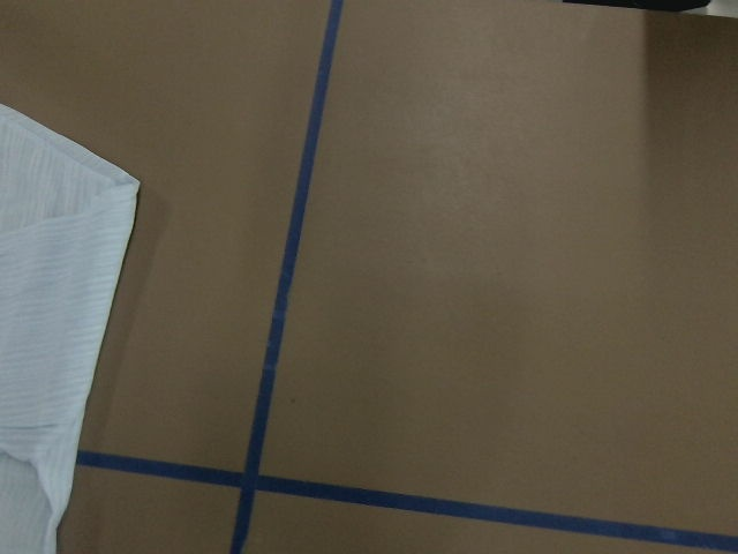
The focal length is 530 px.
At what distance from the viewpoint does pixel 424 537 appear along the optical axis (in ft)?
1.161

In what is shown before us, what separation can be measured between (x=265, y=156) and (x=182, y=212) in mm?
78

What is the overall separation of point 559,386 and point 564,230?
0.375 ft

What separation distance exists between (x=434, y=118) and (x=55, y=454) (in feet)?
1.195

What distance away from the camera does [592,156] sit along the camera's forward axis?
0.409 metres

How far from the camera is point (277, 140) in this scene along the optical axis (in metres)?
0.421

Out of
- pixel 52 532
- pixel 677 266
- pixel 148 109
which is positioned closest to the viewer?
pixel 52 532

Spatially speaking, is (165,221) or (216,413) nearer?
(216,413)

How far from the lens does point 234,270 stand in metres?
0.399

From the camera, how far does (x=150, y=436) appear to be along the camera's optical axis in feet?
1.227

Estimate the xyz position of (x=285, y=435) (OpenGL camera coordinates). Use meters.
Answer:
(-0.059, -0.112, -0.371)

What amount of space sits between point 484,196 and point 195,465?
0.934ft

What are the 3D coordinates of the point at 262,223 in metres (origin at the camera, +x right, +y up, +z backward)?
(-0.082, 0.040, -0.406)

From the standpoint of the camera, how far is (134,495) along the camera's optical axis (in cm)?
36.5

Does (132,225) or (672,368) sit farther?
(132,225)

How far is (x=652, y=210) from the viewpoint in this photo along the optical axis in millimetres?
398

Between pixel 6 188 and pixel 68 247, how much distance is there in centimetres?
7.8

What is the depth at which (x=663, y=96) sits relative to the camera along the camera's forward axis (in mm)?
418

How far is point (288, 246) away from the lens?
1.317ft

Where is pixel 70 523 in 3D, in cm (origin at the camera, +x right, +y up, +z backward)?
(-20.4, -16.9, -36.2)

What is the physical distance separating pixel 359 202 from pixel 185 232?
0.443 feet

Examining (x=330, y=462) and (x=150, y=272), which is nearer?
(x=330, y=462)

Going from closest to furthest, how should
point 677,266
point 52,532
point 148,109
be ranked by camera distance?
point 52,532
point 677,266
point 148,109
